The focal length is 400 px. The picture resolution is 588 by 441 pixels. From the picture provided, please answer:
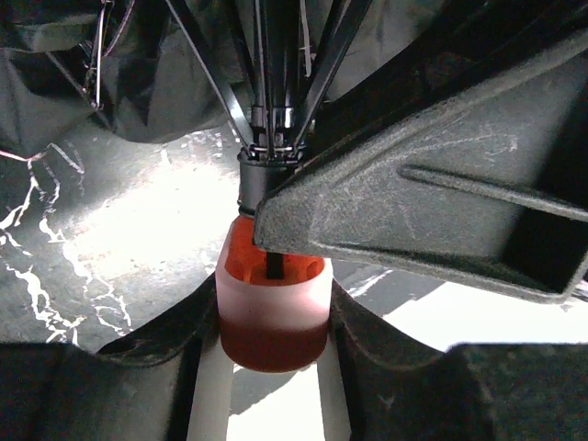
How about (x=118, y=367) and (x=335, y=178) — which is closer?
(x=118, y=367)

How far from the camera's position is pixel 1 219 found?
0.879 ft

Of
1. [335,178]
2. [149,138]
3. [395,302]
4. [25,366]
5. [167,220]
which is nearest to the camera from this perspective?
[25,366]

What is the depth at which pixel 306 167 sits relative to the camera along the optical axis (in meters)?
0.091

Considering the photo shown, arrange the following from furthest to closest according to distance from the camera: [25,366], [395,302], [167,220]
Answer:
[395,302] → [167,220] → [25,366]

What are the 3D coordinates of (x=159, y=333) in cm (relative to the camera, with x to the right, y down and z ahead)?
(-2.9, 2.4, 8.4)

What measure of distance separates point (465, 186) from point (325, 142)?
0.037 m

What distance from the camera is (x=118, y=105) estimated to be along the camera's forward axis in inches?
11.26

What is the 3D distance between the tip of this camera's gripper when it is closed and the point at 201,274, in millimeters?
221

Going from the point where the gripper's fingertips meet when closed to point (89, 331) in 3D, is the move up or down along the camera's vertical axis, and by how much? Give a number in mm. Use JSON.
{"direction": "down", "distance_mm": 70}

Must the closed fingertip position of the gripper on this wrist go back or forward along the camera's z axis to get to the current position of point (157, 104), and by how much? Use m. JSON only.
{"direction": "forward", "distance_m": 0.140}

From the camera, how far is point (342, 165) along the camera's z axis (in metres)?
0.086

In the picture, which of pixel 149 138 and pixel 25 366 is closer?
pixel 25 366

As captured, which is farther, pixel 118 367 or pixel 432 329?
pixel 432 329

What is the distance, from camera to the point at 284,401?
0.416 metres

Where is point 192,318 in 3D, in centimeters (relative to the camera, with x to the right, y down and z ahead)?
(-2.4, 2.3, 9.2)

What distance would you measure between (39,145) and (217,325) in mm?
259

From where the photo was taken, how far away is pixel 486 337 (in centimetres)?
61.2

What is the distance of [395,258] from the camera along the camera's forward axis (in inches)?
3.84

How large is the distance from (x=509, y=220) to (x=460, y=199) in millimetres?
17

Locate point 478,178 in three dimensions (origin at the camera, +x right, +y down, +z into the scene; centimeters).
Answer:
(4.3, -1.0, 9.5)

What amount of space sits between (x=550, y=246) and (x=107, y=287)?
1.000ft

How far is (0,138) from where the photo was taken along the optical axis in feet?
0.854

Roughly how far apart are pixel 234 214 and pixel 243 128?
0.894 feet

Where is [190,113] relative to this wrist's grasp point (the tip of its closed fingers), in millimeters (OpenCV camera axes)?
(-72, -101, 154)

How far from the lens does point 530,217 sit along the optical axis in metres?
0.104

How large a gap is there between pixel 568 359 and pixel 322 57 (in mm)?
73
